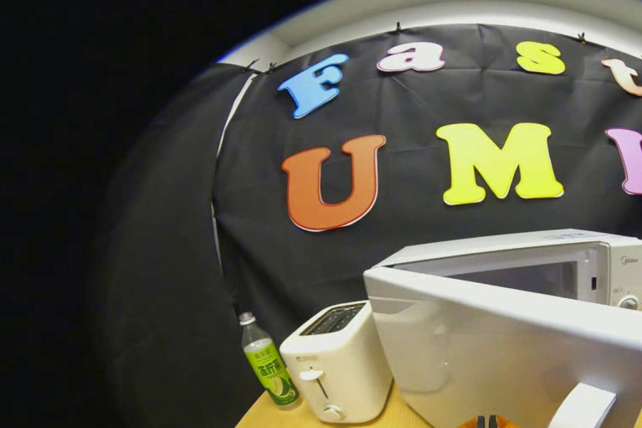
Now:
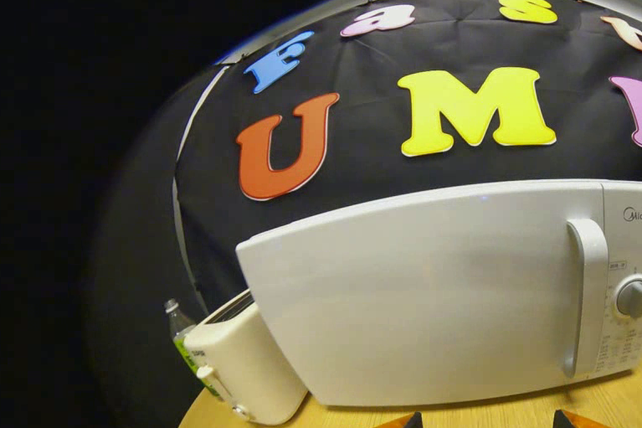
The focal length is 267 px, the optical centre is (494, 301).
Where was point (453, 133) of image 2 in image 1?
[484, 186]
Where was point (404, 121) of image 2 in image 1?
[444, 171]
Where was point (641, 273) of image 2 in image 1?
[632, 296]
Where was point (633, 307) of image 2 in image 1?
hidden
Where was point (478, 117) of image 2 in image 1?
[504, 172]
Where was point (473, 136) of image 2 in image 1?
[500, 190]
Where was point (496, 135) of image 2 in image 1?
[518, 189]
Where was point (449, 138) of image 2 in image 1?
[482, 191]
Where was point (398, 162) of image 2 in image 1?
[439, 208]
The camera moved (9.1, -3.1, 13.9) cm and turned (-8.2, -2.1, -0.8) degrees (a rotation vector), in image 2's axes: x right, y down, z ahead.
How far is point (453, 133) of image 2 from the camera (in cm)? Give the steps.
Same point in image 1: (484, 186)
Lens distortion: too large to triangulate
Depth by eye ≈ 47.2 cm
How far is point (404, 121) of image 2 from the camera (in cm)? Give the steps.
Same point in image 1: (444, 171)
Lens distortion: too large to triangulate
Depth by eye ≈ 43.4 cm
